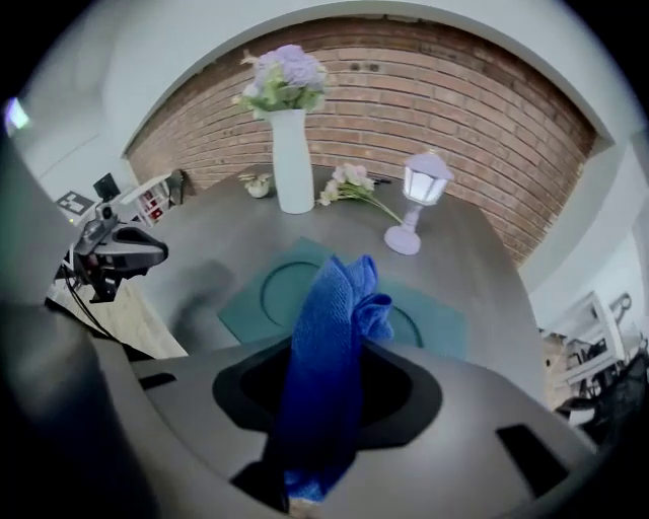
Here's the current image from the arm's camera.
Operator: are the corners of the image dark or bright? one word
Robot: dark
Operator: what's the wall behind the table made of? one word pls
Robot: brick
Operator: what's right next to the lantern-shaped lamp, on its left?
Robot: A cut stem of pale pink flowers is lying just left of the lamp.
Operator: What depth would a depth sensor at the camera report for the spot @ x=267, y=295? In centimetres, please.
Robot: 15.6
